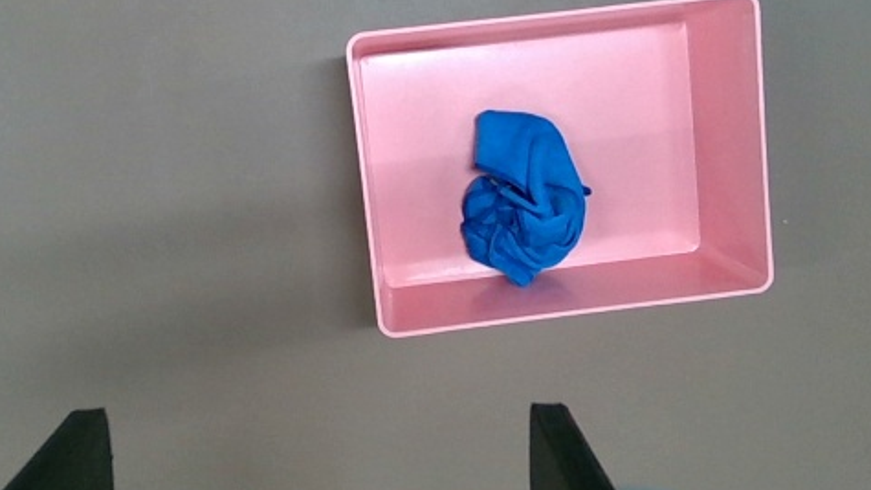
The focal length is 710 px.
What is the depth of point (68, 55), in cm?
62.8
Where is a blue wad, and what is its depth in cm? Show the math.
Pixel: (523, 199)
Endpoints: (512, 282), (539, 117)
Size in the image = √((539 − 512)² + (282 − 117)²) = 167 px
Actual size ≈ 14.7 cm
Distance = focal length × actual size ÷ size in the image = 710 × 14.7 ÷ 167 = 62.5 cm
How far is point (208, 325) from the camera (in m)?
0.66
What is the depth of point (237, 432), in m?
0.67
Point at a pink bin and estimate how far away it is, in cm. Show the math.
Pixel: (556, 21)
Endpoints: (362, 187), (765, 143)
Size in the image = √((765 − 362)² + (187 − 143)²) = 405 px
Actual size ≈ 33.7 cm
Distance = focal length × actual size ÷ size in the image = 710 × 33.7 ÷ 405 = 59.1 cm
